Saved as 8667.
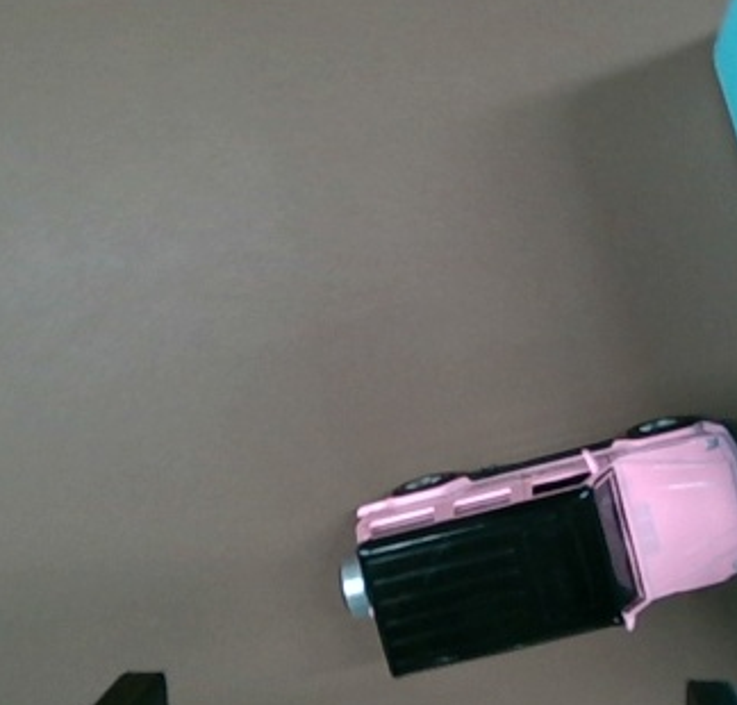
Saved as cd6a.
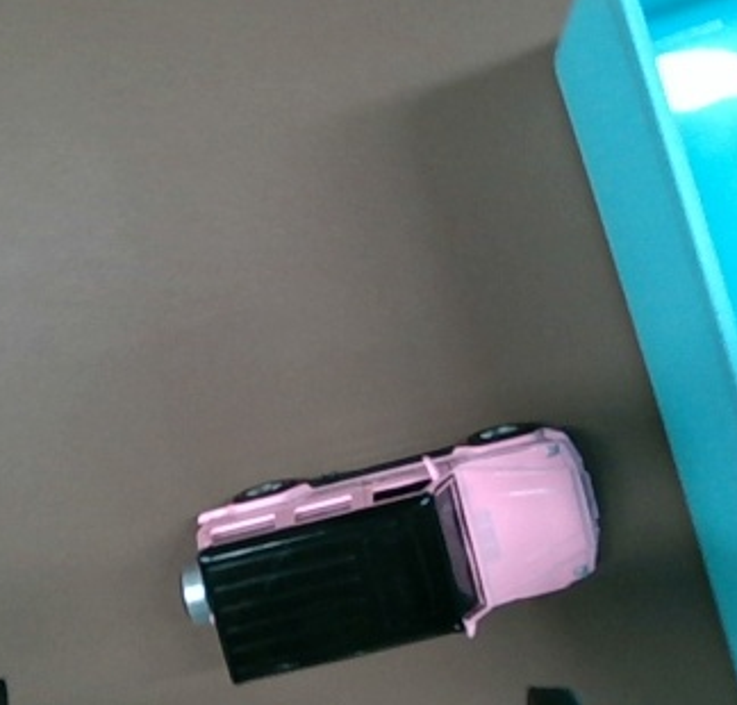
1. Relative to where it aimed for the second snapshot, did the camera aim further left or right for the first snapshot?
left
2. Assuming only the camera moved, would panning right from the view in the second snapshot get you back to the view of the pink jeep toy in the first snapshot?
no
